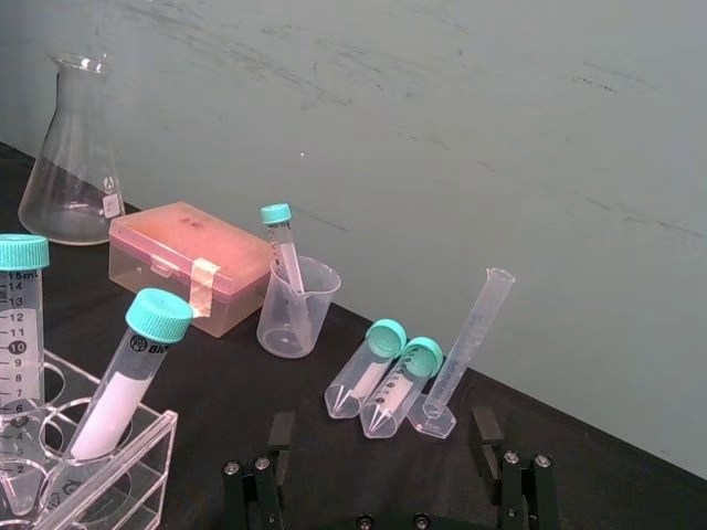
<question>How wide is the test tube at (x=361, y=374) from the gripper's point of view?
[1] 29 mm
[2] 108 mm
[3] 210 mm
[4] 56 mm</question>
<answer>1</answer>
